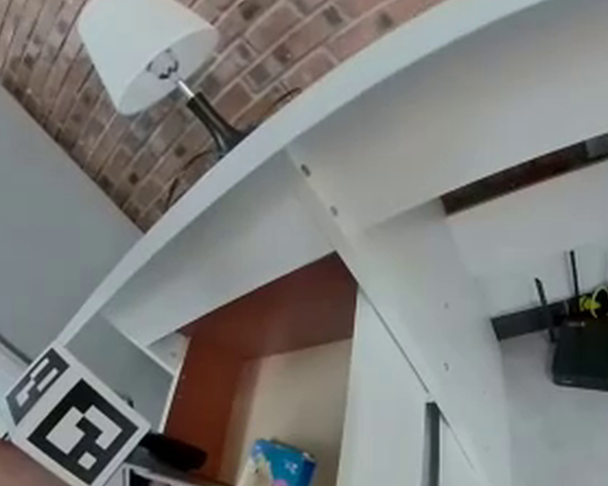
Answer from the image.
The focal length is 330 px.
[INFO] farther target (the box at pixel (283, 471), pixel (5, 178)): Pixel (5, 178)
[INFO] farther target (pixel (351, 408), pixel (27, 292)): Pixel (27, 292)
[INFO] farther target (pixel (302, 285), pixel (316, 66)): Pixel (316, 66)
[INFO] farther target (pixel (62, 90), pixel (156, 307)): Pixel (62, 90)
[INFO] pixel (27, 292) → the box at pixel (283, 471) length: 70.3 cm
